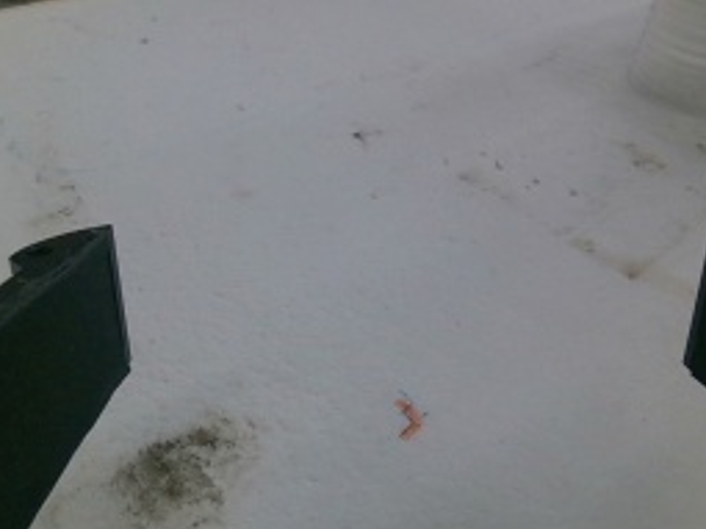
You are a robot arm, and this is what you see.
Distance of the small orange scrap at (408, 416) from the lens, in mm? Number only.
149
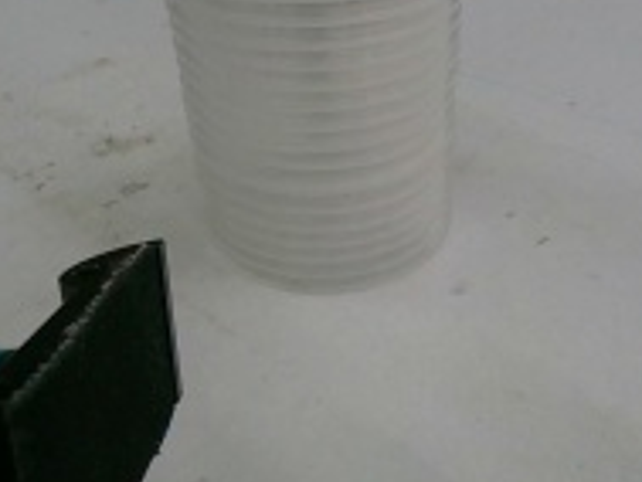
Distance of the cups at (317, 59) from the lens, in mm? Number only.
155
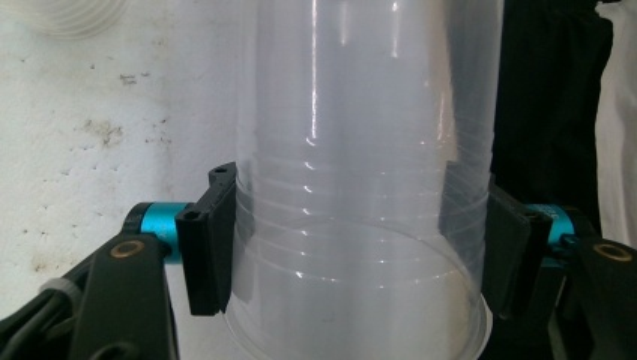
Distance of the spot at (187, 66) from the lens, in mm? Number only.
177
